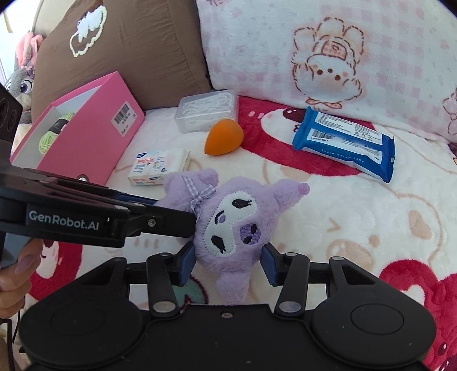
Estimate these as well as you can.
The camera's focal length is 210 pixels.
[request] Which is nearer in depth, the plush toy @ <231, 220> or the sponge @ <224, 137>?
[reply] the plush toy
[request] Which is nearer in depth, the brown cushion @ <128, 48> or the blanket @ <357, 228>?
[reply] the blanket
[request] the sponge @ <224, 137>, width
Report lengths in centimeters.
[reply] about 4.3 cm
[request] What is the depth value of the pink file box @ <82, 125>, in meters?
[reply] about 0.231 m
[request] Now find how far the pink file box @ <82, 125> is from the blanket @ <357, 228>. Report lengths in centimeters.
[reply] about 35.1 cm
